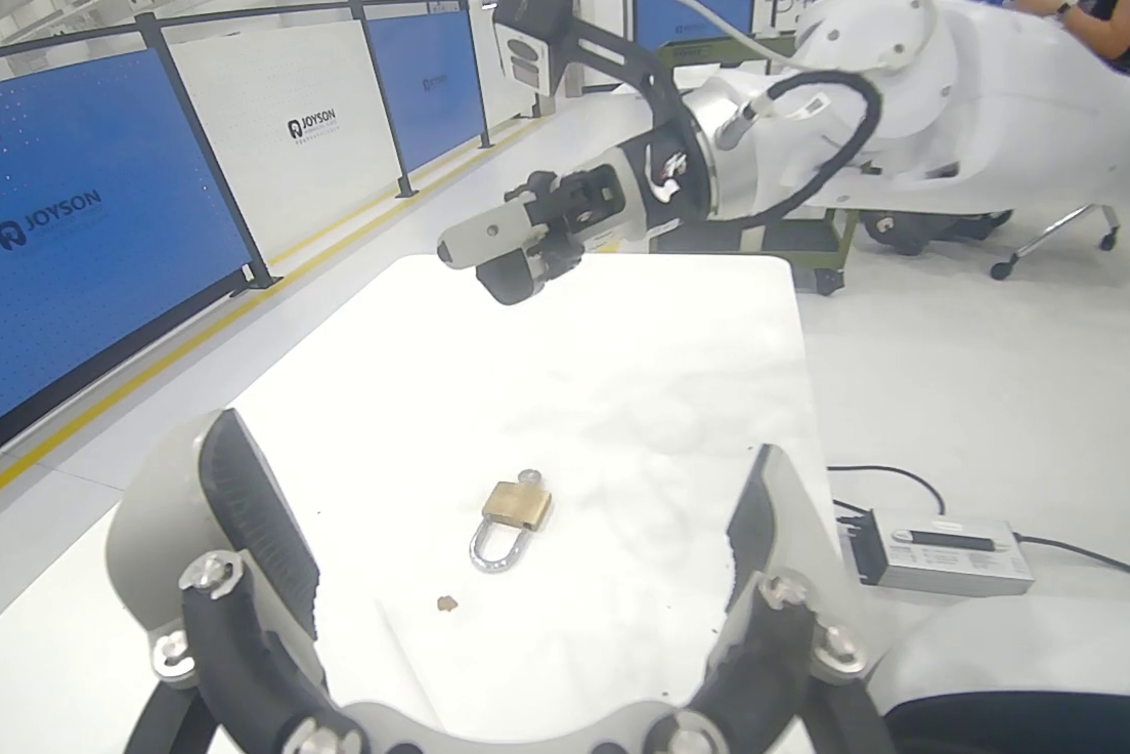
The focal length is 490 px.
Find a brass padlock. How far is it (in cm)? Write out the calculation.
Pixel: (521, 506)
Endpoints: (484, 505), (530, 534)
Apparent size = √((530 - 484)² + (534 - 505)²) = 54 px
True size ≈ 4.1 cm
Depth = focal length × true size / apparent size = 490 × 4.1 / 54 = 37.2 cm
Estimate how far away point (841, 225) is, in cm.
169.8
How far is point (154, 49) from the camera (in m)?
1.81
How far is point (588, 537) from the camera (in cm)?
35.0
